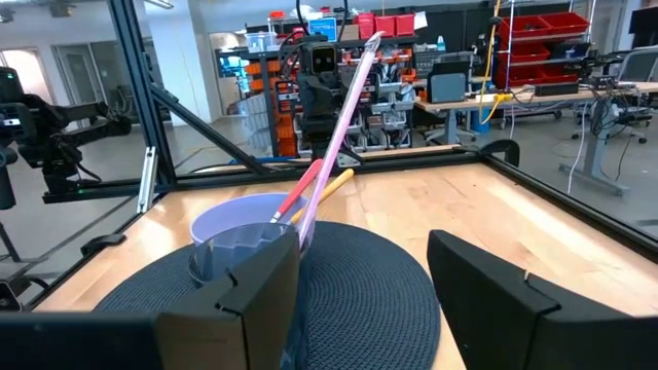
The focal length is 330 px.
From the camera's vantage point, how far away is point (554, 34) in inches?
155.94

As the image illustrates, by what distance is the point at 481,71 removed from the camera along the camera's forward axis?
375.9 cm

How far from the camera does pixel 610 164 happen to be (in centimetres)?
290.2

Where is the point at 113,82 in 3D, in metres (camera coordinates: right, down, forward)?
(-3.163, -1.528, 4.828)

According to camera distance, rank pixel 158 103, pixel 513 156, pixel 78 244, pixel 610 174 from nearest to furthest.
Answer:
pixel 158 103, pixel 513 156, pixel 78 244, pixel 610 174

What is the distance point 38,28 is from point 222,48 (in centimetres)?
241.0

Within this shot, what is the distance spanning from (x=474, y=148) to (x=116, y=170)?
12.287 feet

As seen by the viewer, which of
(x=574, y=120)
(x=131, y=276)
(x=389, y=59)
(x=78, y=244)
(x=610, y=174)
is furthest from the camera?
(x=574, y=120)

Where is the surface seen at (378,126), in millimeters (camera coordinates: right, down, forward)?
(342, -426, 2356)

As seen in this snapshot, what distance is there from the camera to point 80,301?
392mm

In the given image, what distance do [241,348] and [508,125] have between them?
4833mm

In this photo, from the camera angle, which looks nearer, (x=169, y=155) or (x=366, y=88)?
(x=169, y=155)

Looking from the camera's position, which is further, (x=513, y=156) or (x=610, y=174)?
(x=610, y=174)

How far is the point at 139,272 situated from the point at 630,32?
5869mm

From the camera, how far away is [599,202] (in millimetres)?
2320

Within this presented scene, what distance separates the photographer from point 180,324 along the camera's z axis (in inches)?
1.56

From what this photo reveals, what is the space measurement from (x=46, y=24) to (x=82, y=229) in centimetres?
374.0

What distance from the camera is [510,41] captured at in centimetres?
400.0

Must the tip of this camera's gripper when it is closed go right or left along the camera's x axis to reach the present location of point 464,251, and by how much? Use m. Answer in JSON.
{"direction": "right", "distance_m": 0.024}

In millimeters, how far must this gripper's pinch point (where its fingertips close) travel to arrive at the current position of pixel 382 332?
233

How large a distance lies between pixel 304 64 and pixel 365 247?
0.347m

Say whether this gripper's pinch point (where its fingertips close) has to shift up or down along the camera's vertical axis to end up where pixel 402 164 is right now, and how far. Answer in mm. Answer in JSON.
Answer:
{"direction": "up", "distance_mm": 70}

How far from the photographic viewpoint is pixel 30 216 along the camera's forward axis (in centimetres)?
300.6

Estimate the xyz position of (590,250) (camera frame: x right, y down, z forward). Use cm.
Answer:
(32.0, 7.7, 40.7)

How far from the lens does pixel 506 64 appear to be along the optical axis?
4.139 metres

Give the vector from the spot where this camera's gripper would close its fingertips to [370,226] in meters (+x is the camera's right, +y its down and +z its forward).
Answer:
(0.052, 0.042, 0.407)

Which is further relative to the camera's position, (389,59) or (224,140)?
(389,59)
